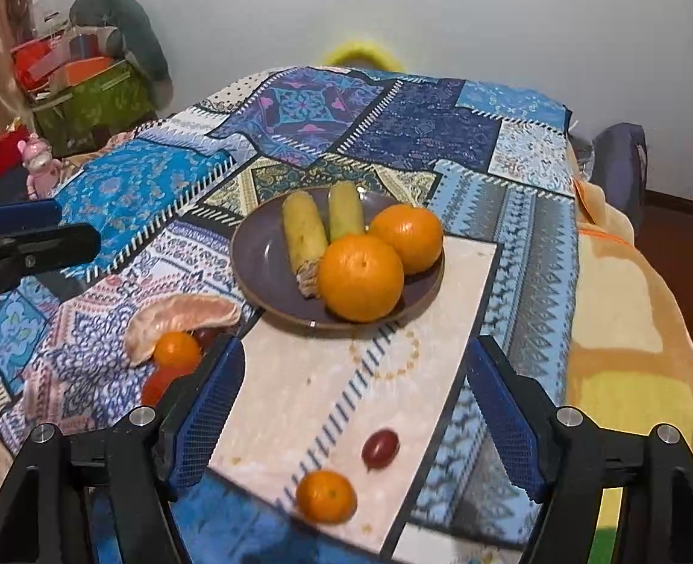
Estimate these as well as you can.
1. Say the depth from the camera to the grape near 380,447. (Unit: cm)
That's 21.8 centimetres.
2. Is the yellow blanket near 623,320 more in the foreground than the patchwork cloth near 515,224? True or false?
True.
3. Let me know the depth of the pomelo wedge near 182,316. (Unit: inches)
Looks like 11.2 inches.
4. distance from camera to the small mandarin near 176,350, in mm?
248 millimetres.
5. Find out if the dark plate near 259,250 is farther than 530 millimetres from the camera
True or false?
False.
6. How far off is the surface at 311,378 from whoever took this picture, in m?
The depth is 0.264 metres.
